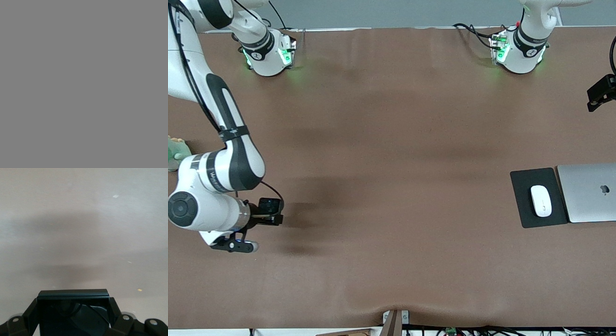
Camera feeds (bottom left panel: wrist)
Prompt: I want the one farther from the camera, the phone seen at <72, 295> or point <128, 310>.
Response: point <128, 310>

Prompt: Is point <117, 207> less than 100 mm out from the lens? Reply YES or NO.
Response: NO

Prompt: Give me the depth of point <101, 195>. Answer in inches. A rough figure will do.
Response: around 9 in

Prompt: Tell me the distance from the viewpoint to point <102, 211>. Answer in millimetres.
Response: around 228 mm

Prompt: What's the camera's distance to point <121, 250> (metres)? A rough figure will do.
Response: around 0.24 m

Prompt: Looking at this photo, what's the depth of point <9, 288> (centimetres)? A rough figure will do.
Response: around 28 cm

